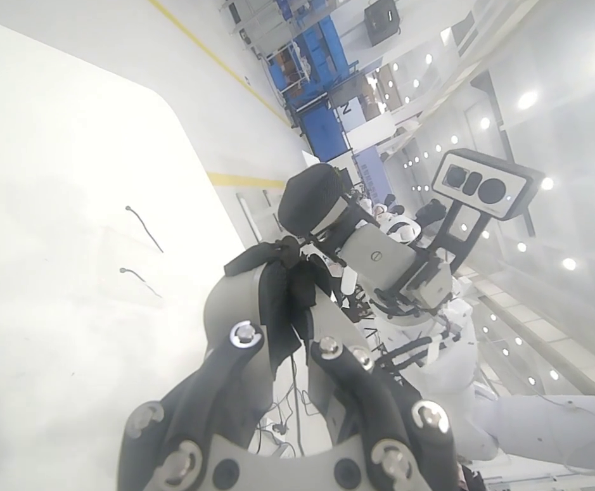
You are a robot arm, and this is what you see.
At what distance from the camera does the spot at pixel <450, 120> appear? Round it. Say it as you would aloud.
six hundred fifty-two centimetres
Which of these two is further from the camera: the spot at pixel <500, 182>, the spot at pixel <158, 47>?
the spot at pixel <158, 47>
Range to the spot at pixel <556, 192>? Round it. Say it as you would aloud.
four hundred sixty-nine centimetres
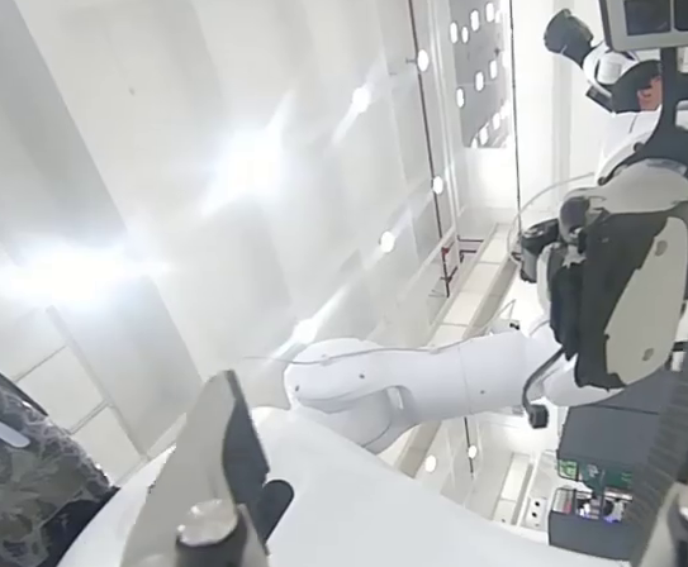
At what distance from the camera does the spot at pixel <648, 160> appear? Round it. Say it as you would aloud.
twenty-seven centimetres
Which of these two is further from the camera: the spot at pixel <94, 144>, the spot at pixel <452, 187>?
the spot at pixel <452, 187>
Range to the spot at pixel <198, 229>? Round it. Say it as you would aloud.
four hundred ninety-seven centimetres
